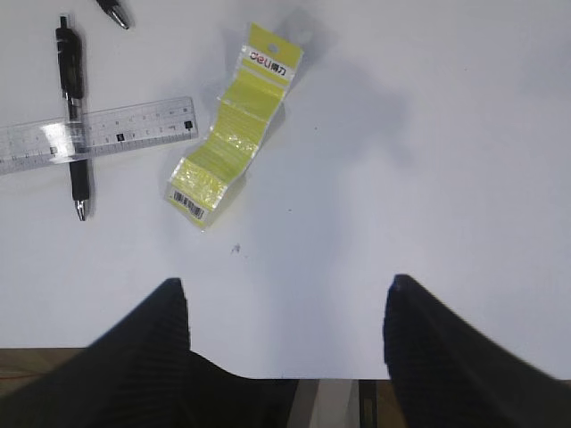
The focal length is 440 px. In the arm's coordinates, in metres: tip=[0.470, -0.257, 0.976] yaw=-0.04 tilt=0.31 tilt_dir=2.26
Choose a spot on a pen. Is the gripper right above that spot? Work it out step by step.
Pen: at (68, 40)
Spot straight below the gripper: (334, 181)
Gap right in the picture ~ -0.191 m
Gap up in the picture ~ 0.095 m
Picture right, in the arm's axes = (cos(yaw), sin(yaw)) = (cos(-0.04), sin(-0.04)) = (0.999, -0.040)
Picture up, in the arm's axes = (-sin(yaw), cos(yaw)) = (0.040, 0.999)
Move = gap right * picture right + gap up * picture up = -0.191 * (0.999, -0.040) + 0.095 * (0.040, 0.999) = (-0.187, 0.103) m
Goal = tip + move = (0.470, -0.257) + (-0.187, 0.103) = (0.283, -0.154) m
Length of the move = sqrt((-0.187)**2 + 0.103**2) = 0.213 m
Lined up (within 0.02 m)? 0.213 >= 0.02, so no
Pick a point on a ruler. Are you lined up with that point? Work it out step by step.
Ruler: at (37, 144)
Spot straight below the gripper: (334, 181)
Gap right in the picture ~ -0.227 m
Gap up in the picture ~ 0.021 m
Picture right, in the arm's axes = (cos(yaw), sin(yaw)) = (cos(-0.04), sin(-0.04)) = (0.999, -0.040)
Picture up, in the arm's axes = (-sin(yaw), cos(yaw)) = (0.040, 0.999)
Move = gap right * picture right + gap up * picture up = -0.227 * (0.999, -0.040) + 0.021 * (0.040, 0.999) = (-0.226, 0.030) m
Goal = tip + move = (0.470, -0.257) + (-0.226, 0.030) = (0.244, -0.227) m
Length of the move = sqrt((-0.226)**2 + 0.030**2) = 0.228 m
Lined up (within 0.02 m)? 0.228 >= 0.02, so no
